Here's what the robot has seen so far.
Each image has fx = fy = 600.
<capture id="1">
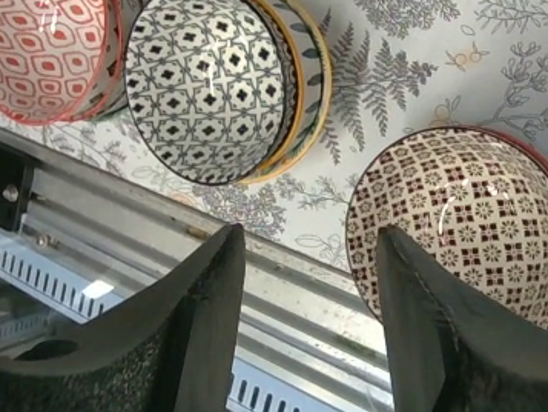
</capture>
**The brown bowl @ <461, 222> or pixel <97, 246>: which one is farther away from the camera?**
Pixel <97, 246>.

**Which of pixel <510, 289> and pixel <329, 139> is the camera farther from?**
Pixel <329, 139>.

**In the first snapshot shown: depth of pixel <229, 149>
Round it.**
37 cm.

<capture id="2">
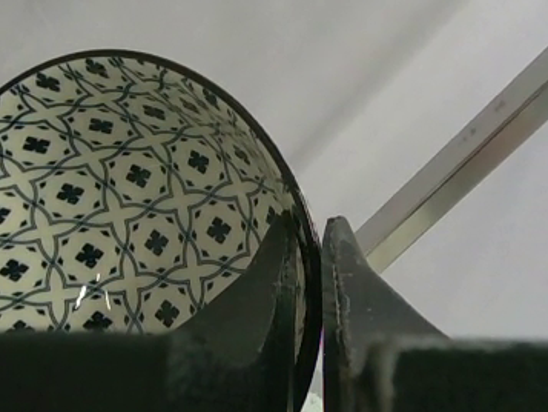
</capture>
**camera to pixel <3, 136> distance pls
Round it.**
16 cm.

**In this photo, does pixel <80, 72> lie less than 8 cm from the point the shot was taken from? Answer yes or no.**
No.

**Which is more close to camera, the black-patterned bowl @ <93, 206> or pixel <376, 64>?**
The black-patterned bowl @ <93, 206>.

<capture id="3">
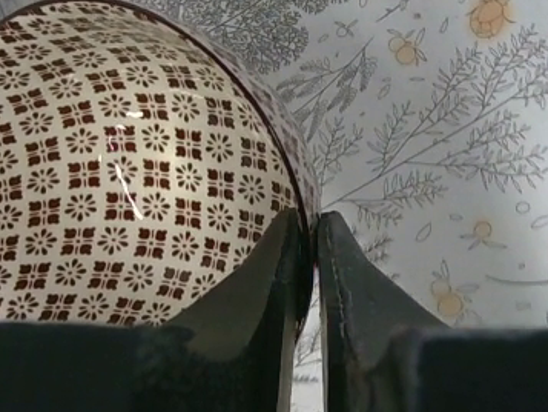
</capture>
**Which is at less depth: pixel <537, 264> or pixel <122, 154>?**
Pixel <122, 154>.

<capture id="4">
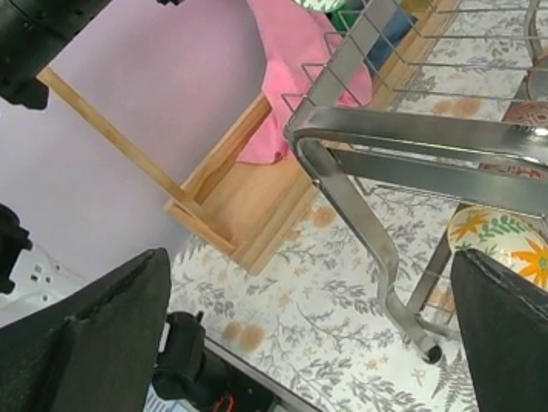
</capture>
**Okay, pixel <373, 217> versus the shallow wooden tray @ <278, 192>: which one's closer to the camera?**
Pixel <373, 217>.

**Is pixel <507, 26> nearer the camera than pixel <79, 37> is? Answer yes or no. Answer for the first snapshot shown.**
Yes.

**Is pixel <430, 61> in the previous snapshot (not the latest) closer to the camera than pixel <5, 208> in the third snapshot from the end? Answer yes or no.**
No.

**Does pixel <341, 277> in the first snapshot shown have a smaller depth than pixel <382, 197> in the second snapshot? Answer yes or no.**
No.

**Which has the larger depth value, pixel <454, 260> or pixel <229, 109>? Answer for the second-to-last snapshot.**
Pixel <454, 260>.

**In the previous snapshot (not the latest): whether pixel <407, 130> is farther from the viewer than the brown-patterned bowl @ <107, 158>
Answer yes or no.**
Yes.

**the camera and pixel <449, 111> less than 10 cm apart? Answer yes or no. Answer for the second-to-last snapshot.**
No.

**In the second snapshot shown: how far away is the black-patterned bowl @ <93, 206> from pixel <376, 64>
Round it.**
18 cm.

